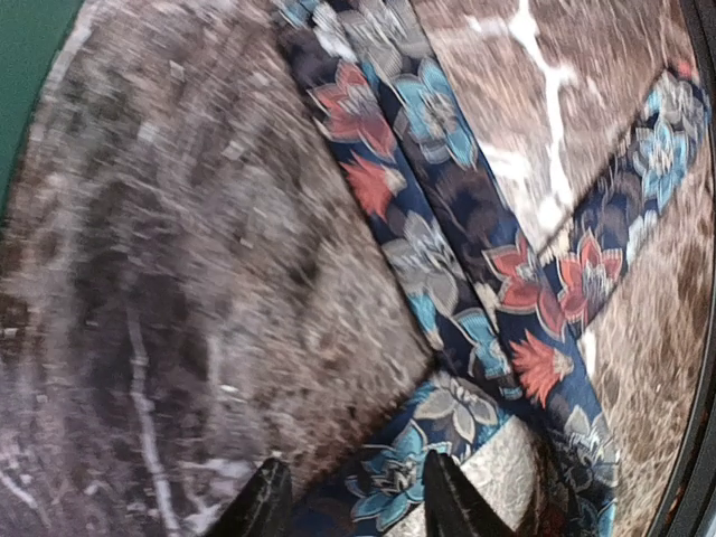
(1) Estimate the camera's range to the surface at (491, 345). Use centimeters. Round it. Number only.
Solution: 11
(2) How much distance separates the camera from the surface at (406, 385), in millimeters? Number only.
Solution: 124
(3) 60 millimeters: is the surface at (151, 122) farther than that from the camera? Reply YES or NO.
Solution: YES
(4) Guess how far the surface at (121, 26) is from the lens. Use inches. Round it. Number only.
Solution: 5
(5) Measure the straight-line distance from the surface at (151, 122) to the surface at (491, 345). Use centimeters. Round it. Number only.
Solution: 15
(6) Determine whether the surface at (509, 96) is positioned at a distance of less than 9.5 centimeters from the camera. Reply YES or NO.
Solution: NO
